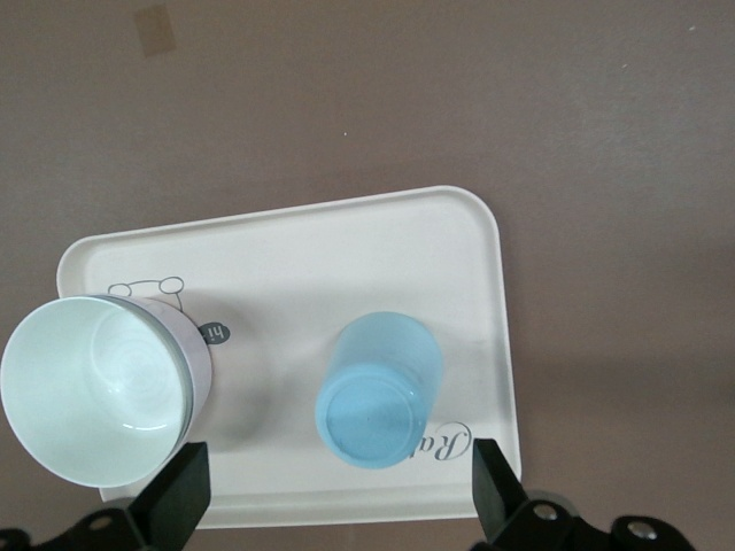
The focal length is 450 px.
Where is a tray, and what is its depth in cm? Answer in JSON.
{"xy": [271, 281], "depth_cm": 30.3}
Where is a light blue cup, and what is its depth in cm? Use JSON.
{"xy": [379, 390], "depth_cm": 21.7}
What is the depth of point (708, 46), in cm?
25.5
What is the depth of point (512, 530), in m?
0.10
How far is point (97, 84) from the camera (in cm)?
30.2
